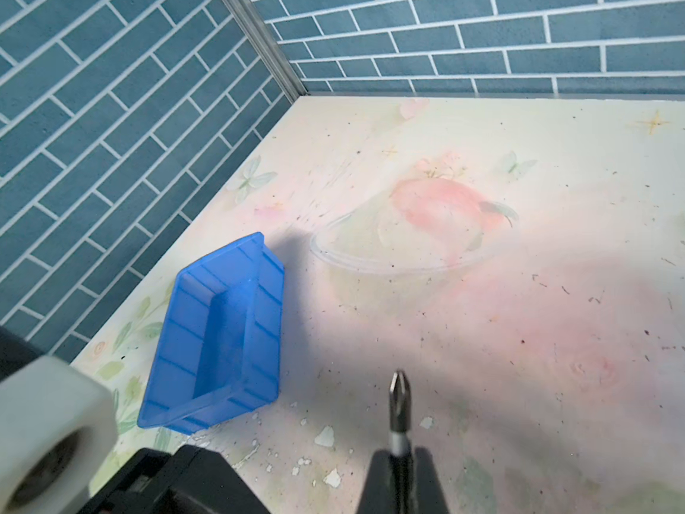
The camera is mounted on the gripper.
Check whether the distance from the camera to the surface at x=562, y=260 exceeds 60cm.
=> No.
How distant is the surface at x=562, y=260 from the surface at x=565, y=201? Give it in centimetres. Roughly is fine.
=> Approx. 7cm.
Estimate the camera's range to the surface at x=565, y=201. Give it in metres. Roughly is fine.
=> Approx. 0.40m.
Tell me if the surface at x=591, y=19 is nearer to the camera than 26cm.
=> No.
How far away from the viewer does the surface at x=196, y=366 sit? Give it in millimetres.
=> Approx. 539mm.
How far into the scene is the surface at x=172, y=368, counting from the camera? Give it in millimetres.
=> Approx. 511mm.
